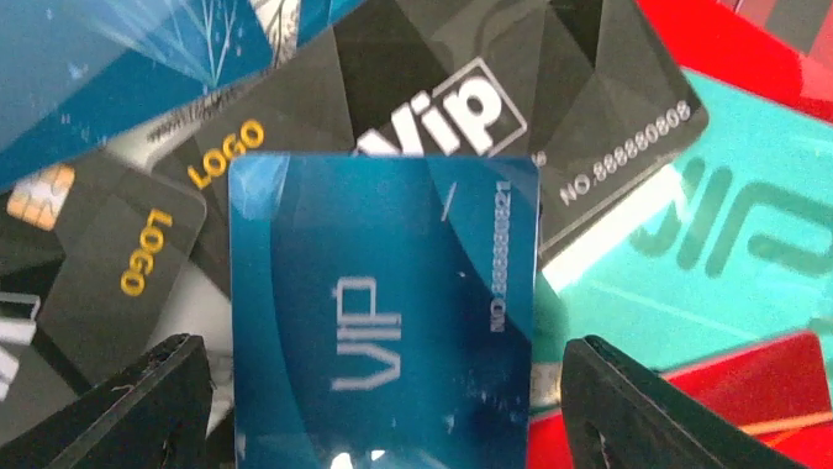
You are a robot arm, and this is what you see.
Q: Work out how far the gripper fingertips are from the teal VIP card near 696,274.
A: About 0.061m
Q: Can you tell how far the blue card near 384,243 is from the camera?
A: About 0.094m
Q: For the red VIP card near 762,388, what's the left/right correction for the gripper?
A: Right by 0.074m
Q: Which way in the onboard image, up or down, gets the tool pointing at the blue card near 384,243?
A: Up
